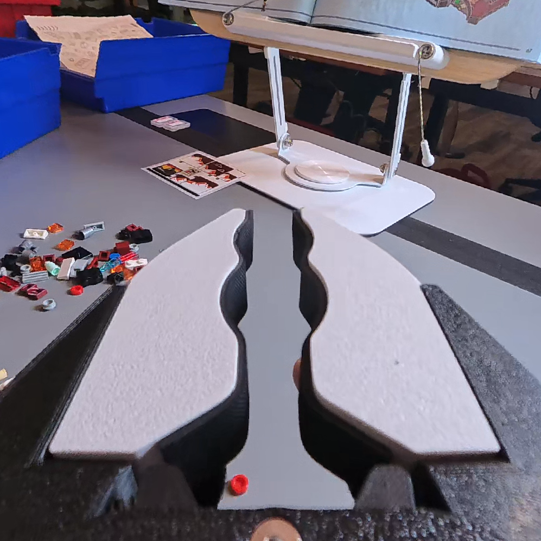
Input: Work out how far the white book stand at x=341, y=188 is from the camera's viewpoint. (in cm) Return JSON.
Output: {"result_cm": 47.0}
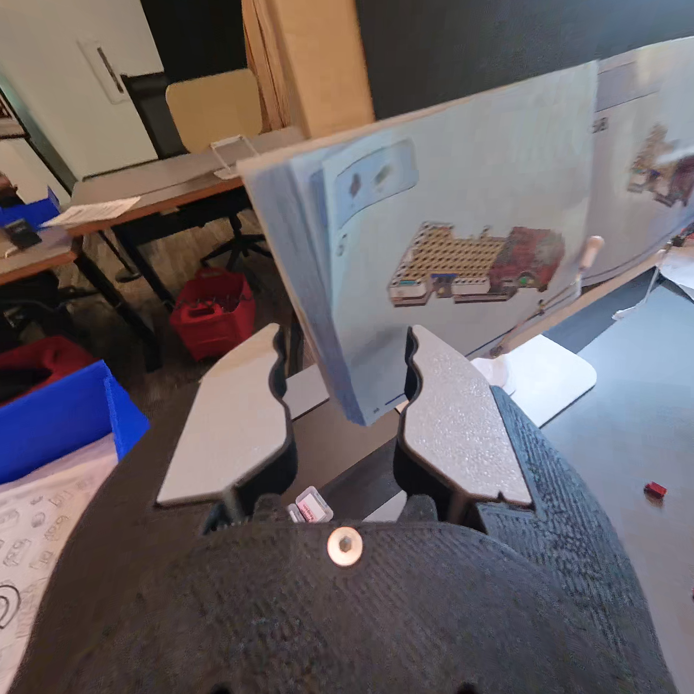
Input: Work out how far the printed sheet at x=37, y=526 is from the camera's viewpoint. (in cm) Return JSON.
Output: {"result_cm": 23.1}
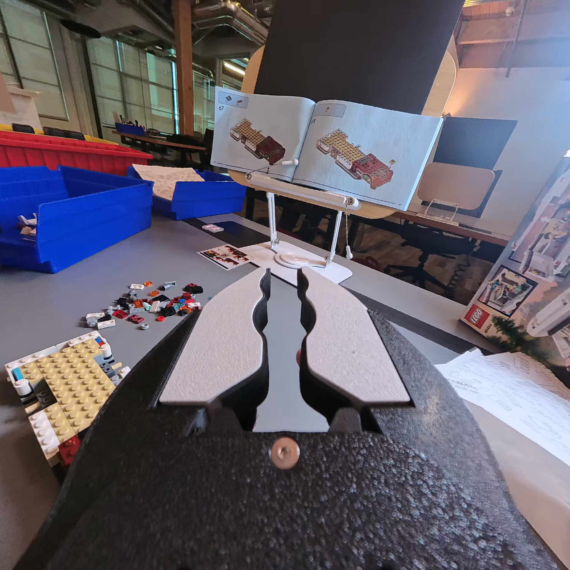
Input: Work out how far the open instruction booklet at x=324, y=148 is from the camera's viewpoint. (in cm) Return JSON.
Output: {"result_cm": 37.3}
